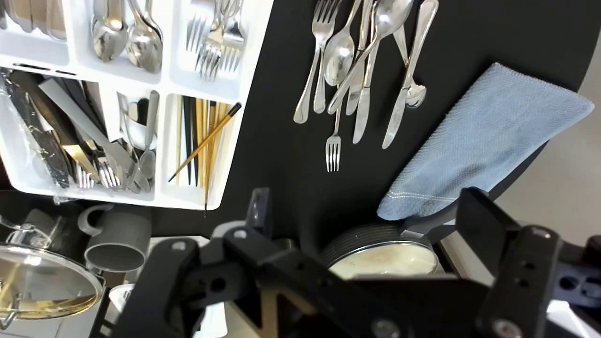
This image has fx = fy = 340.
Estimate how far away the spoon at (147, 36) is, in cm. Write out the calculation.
True span ≈ 3.4 cm
Endpoints: (128, 35), (160, 37)
Apparent span = √((160 − 128)² + (37 − 35)²) = 32 px
Depth = focal length × true span ÷ apparent span = 340 × 3.4 ÷ 32 = 36.1 cm
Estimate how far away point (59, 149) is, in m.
0.454
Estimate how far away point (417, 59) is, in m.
0.460
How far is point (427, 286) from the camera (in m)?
0.093
